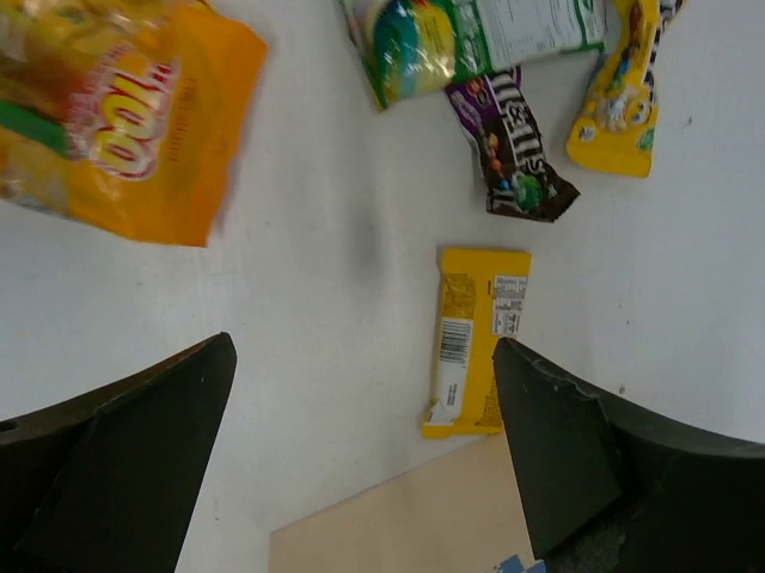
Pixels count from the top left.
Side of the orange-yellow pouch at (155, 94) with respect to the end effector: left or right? left
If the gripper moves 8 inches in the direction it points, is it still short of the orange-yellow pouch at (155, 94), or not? no
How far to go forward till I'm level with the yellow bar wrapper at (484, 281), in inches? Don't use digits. five inches
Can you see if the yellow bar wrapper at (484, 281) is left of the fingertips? no
